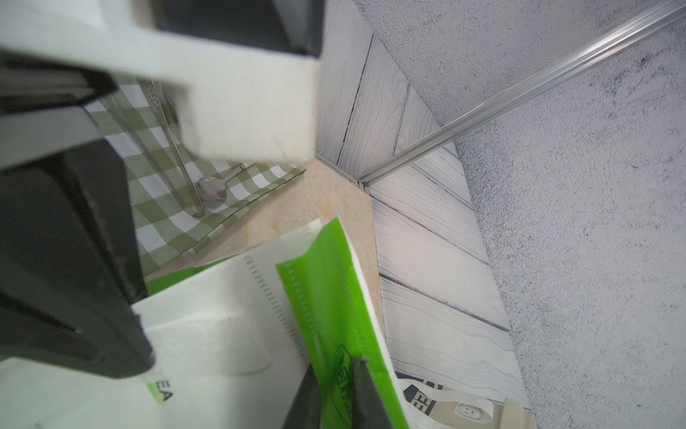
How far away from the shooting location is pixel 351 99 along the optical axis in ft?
1.60

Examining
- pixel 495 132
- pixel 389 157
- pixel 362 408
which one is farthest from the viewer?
pixel 389 157

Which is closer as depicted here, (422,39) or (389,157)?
(422,39)

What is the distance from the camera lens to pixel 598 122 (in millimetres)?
422

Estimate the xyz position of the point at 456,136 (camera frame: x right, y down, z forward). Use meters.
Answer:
(0.280, -0.201, 0.568)

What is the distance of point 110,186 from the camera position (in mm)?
81

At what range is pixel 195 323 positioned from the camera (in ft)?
0.32

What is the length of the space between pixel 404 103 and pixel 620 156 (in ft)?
1.21

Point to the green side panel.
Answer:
(326, 297)

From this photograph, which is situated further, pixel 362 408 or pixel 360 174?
pixel 360 174

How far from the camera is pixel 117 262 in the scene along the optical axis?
0.08m

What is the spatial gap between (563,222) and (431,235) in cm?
23.0

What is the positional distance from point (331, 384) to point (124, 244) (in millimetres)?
85

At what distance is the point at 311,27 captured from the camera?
0.05 meters

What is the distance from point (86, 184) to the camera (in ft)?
0.24

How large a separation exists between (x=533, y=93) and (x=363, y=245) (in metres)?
0.45

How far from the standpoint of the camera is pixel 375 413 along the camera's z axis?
6.6cm

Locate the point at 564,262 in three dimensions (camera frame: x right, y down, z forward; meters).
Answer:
(0.389, 0.055, 0.413)
